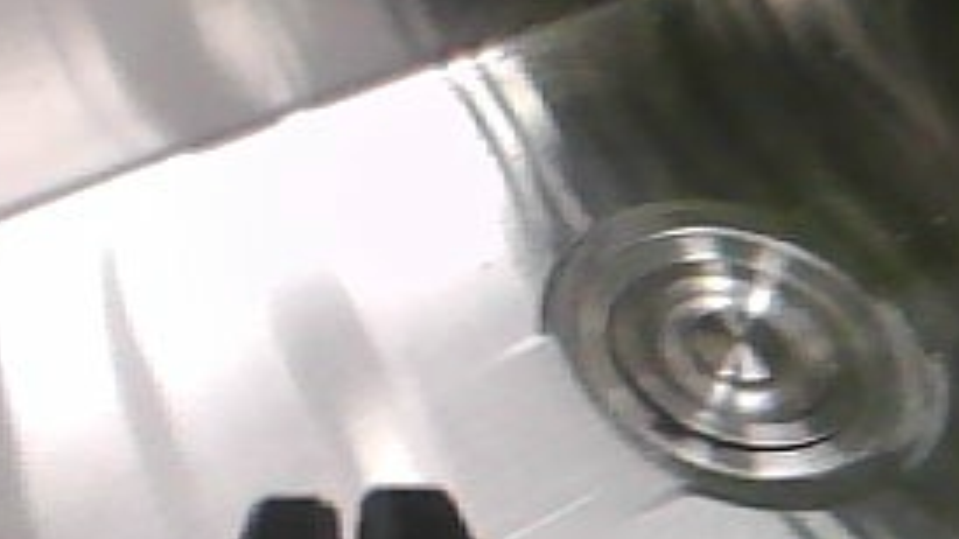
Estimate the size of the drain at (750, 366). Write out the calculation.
Physical span ≈ 13.3 cm
Opposite edges: (574, 249), (903, 468)
Span in pixels = √((903 − 574)² + (468 − 249)²) = 395 px
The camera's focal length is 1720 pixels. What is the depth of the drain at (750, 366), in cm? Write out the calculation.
Depth = focal length × physical span ÷ span in pixels = 1720 × 13.3 ÷ 395 = 57.9 cm
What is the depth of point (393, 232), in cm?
61.9
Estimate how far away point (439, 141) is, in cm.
65.6
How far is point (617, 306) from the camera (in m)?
0.60
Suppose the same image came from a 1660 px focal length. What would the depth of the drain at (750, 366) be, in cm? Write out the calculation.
Depth = focal length × physical span ÷ span in pixels = 1660 × 13.3 ÷ 395 = 55.9 cm
